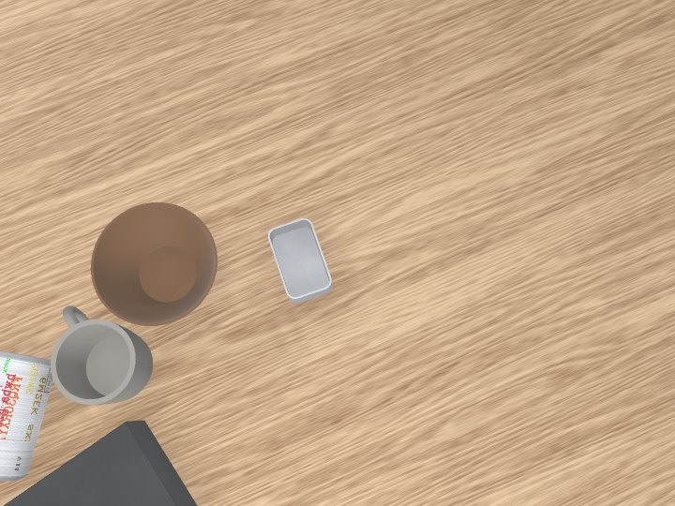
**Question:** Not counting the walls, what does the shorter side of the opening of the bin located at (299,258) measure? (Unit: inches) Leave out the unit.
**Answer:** 1.7

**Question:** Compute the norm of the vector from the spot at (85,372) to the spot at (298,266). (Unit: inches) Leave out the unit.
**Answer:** 9.3

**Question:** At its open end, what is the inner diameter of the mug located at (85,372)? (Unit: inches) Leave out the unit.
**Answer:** 2.6

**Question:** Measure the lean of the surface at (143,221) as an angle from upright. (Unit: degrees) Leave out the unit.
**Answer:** 27

